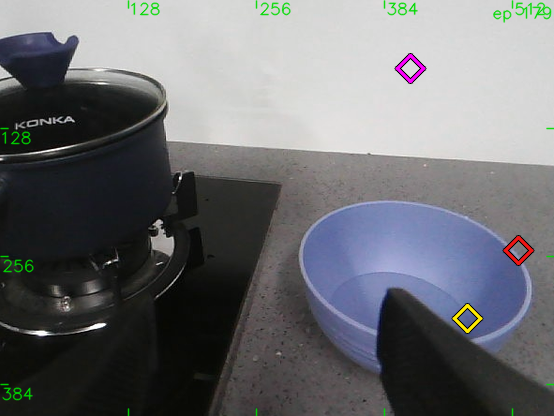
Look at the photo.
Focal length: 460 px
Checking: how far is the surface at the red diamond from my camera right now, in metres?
Roughly 0.440 metres.
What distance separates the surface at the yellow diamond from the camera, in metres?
Roughly 0.347 metres.
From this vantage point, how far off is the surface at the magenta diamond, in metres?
Roughly 0.542 metres.
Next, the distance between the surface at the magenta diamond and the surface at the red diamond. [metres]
Roughly 0.239 metres.
